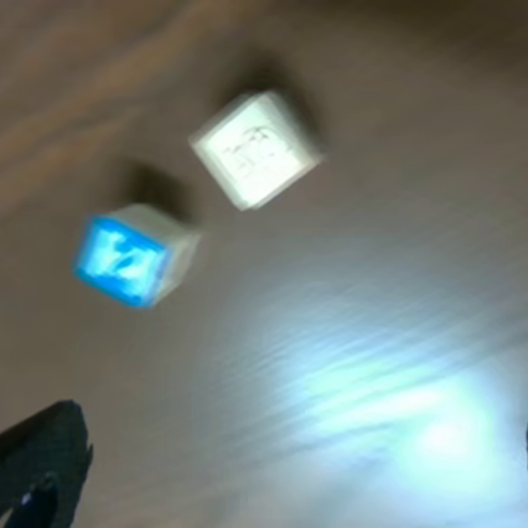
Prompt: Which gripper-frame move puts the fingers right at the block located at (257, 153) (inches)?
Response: Move 0.6 in left, 1.4 in up and 3.8 in forward.

